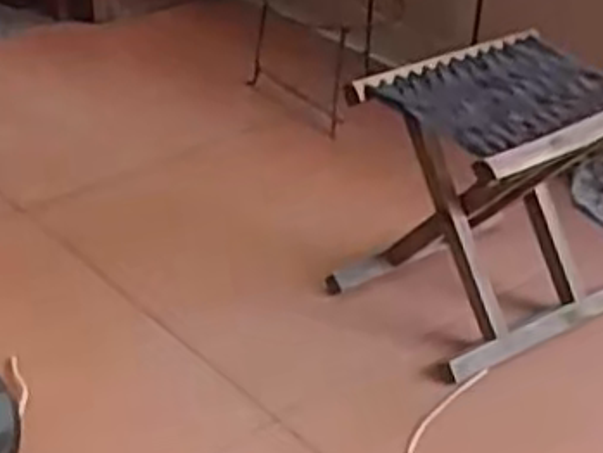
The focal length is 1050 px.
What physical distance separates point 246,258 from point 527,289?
390 mm

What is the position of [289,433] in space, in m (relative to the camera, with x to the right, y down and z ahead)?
(-0.014, 0.235, 1.194)

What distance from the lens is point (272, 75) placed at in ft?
6.316

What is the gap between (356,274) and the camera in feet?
4.739

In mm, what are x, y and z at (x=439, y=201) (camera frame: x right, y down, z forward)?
(169, -30, 1304)

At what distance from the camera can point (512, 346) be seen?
1.306m

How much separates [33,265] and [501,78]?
684mm

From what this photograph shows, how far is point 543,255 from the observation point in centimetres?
141.7

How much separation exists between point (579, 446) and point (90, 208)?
0.760 meters

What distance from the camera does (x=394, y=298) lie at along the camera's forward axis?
4.602 feet

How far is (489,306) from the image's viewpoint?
1.321 metres

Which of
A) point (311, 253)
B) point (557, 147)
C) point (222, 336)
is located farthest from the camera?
point (311, 253)

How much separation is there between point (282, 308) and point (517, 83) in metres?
0.417

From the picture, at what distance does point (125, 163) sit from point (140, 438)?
26.57 inches

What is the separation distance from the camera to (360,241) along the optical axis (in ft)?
4.888

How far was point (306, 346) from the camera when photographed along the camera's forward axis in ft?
4.313

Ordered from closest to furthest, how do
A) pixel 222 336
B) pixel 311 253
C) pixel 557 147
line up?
1. pixel 557 147
2. pixel 222 336
3. pixel 311 253

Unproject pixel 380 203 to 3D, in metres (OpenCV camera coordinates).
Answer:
(0.117, -0.034, 1.565)

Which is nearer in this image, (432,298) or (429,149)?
(429,149)

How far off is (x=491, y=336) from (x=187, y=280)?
0.429 metres

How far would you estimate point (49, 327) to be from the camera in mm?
1441

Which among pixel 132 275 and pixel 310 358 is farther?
pixel 132 275

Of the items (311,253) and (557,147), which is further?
(311,253)
